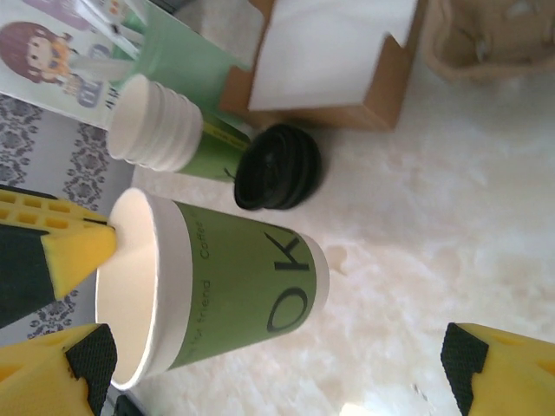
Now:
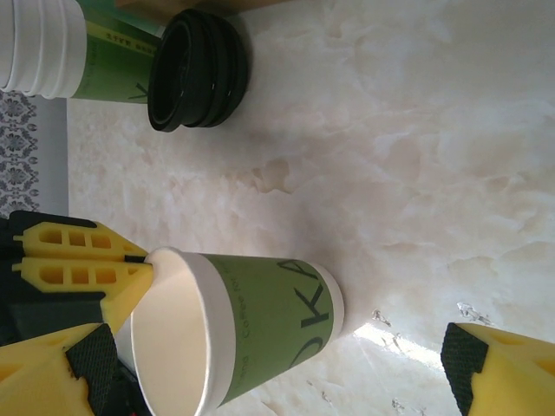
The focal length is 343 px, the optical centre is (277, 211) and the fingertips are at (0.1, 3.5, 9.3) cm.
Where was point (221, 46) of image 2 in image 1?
[307, 155]
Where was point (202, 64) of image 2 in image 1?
[292, 167]
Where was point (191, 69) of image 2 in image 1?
[285, 169]
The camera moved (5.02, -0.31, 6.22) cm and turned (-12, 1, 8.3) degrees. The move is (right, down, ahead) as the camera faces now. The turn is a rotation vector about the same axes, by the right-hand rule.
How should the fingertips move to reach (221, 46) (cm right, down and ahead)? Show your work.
Match in image 1: (307, 155)
Lens distortion: small
With the camera's turn undone = (307, 155) rotated by (12, -1, -8.3) degrees = (288, 74)
Shift in x = 288 − 221 = 67 px
Pixels from centre = 288 − 277 = 11 px
Depth = (focal length × move right − pixels from centre × move ahead) / shift = (343 × 5.02 − 11 × 6.22) / 67 = (1721.86 − 68.42) / 67 = 1653.44 / 67 = 24.7 cm
Right of the camera ≈ -4.1 cm
Down from the camera ≈ -12.0 cm
From the fingertips = (right, down, depth) − fingertips = (-4.1, -12.0, 24.7) − (0.1, 3.5, 9.3) = (-4.2, -15.5, 15.4) cm
If I closed now, would that point be between the fingertips? no
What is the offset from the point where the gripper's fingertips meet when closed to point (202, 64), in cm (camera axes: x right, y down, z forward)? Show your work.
Match in image 1: (292, 167)
Lens distortion: small
With the camera's turn undone = (292, 167) rotated by (12, -1, -8.3) degrees = (274, 90)
Shift in x = 274 − 202 = 72 px
Pixels from centre = 274 − 277 = -3 px
Depth = (focal length × move right − pixels from centre × move ahead) / shift = (343 × 5.02 − (-3) × 6.22) / 72 = (1721.86 − (-18.66)) / 72 = 1740.52 / 72 = 24.2 cm
Right of the camera ≈ -5.4 cm
Down from the camera ≈ -10.5 cm
From the fingertips = (right, down, depth) − fingertips = (-5.4, -10.5, 24.2) − (0.1, 3.5, 9.3) = (-5.5, -14.0, 14.9) cm
If I closed now, would that point be between the fingertips? no
